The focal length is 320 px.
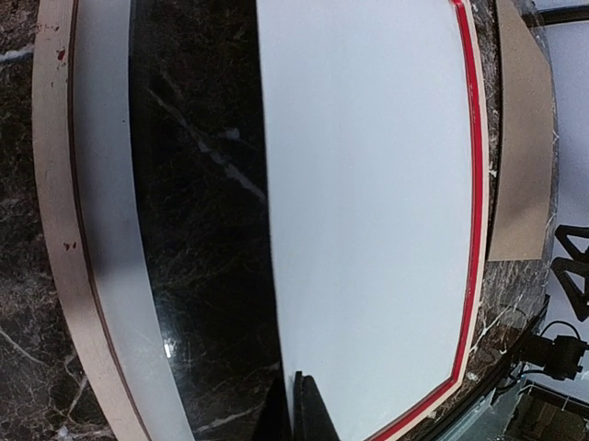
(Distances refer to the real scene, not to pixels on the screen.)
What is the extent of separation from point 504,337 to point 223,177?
537 mm

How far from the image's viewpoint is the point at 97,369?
11.0 cm

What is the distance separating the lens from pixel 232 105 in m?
0.148

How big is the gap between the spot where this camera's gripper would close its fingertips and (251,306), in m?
0.080

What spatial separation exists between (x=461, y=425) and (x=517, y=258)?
29.2 cm

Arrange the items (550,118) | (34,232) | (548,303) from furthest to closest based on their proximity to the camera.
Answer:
(548,303)
(550,118)
(34,232)

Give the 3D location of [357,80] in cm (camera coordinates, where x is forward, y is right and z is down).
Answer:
(17.8, 4.4, -8.7)

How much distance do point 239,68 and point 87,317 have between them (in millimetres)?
136

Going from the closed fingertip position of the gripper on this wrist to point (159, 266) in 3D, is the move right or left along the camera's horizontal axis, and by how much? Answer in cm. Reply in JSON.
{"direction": "left", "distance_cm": 6.2}

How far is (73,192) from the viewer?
4.05 inches

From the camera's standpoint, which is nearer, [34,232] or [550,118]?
[34,232]

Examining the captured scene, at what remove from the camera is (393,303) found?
22.0 centimetres

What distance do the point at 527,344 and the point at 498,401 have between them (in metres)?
0.143

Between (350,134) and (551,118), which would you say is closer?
(350,134)

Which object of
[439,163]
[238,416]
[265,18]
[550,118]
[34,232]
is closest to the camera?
[34,232]

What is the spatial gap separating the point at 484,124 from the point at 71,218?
32.9cm

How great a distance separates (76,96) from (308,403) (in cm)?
14.3

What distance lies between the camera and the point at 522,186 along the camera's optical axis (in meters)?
0.362

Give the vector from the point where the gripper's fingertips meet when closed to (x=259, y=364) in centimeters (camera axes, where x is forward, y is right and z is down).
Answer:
(8.5, -1.9, 3.2)

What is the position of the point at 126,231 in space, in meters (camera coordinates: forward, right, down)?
(0.125, -0.069, 0.004)

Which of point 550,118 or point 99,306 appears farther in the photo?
point 550,118

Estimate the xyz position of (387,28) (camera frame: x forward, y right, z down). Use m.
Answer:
(0.186, 0.071, -0.137)

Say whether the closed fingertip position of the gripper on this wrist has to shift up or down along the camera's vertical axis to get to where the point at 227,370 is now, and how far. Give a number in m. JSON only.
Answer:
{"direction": "down", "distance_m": 0.032}

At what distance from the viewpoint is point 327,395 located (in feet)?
0.649

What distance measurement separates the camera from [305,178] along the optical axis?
0.546 ft

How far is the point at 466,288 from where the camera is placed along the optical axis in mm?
281

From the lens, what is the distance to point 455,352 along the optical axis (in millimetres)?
294
